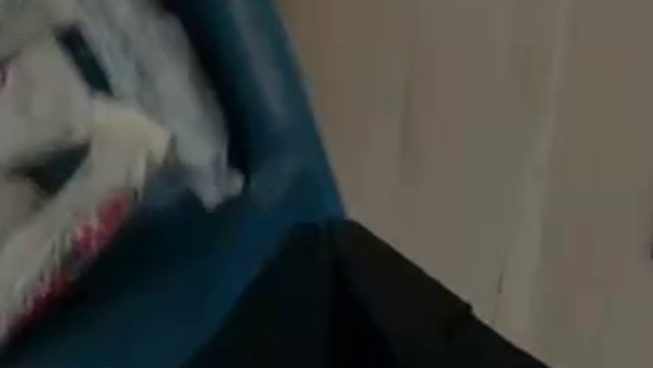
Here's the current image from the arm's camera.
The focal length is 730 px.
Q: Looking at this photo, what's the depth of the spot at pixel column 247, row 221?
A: It's roughly 19.3 centimetres from the lens.
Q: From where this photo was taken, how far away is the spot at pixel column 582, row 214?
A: It's about 23.1 centimetres away.
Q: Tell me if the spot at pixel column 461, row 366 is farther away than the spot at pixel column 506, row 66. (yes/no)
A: no
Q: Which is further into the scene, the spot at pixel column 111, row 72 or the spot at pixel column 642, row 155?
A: The more distant is the spot at pixel column 642, row 155.
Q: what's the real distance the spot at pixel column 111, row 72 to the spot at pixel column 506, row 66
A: My estimate is 11.1 centimetres.
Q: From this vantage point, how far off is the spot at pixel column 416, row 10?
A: Close to 20.1 centimetres.
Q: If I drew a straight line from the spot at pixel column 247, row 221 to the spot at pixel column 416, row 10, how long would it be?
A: Around 7.4 centimetres.
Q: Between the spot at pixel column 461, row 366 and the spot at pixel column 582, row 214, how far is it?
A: I'd say 17.7 centimetres.
